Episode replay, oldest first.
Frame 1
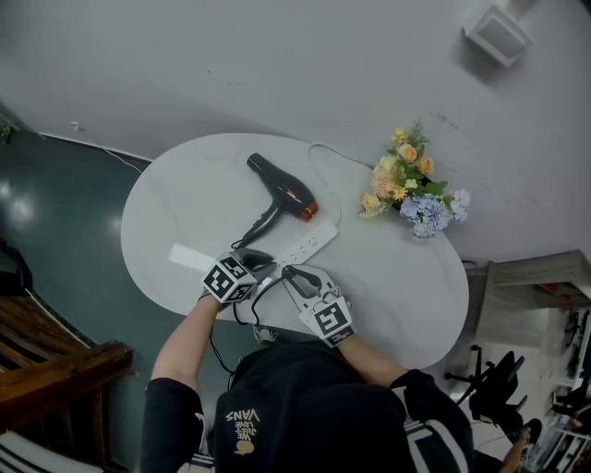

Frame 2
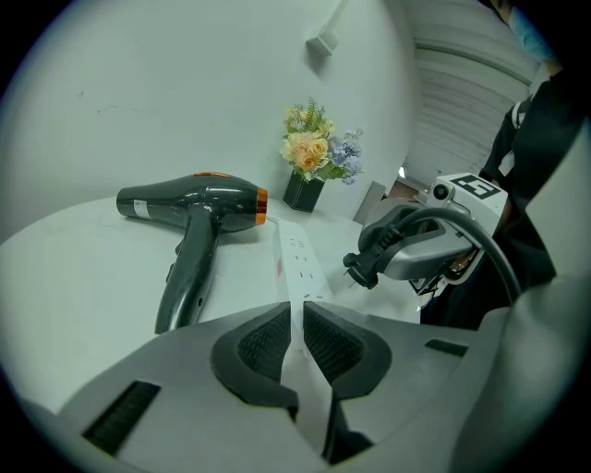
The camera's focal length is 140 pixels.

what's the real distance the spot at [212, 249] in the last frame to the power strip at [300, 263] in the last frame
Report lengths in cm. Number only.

10.5

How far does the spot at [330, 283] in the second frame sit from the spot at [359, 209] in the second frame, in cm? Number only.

115.8

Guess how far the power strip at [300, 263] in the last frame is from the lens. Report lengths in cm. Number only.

17.8

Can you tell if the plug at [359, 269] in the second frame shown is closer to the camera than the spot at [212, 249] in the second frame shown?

Yes.

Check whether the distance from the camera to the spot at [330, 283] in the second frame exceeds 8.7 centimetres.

Yes.

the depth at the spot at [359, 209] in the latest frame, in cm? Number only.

119.1

